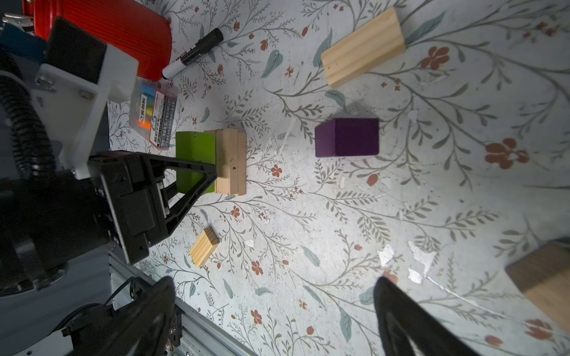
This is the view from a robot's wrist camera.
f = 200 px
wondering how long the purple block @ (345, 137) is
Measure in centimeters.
5.5 centimeters

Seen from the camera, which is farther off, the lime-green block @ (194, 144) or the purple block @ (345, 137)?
the lime-green block

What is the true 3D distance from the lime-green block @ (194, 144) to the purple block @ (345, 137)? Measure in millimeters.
147 millimeters

